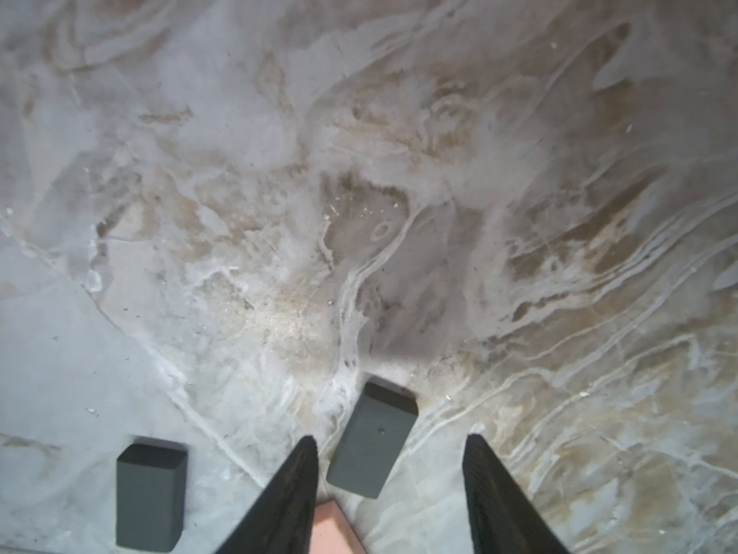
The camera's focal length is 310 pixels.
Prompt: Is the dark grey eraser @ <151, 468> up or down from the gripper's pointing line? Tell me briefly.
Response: Move the gripper down.

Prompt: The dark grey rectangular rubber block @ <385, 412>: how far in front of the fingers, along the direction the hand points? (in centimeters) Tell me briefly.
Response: About 2.8 centimetres along the axis.

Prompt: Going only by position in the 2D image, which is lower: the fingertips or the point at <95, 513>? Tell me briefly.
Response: In the 2D image, the point at <95, 513> appears lower than the fingertips.

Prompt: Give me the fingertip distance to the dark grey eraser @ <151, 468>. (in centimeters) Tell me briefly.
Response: Approximately 11.1 centimetres.

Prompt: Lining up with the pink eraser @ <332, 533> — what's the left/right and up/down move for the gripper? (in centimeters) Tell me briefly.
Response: Move 2.8 centimetres to the left and 7.3 centimetres down.

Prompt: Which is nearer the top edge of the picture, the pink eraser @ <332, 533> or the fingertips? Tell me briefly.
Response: The fingertips are nearer the top of the picture than the pink eraser @ <332, 533>.

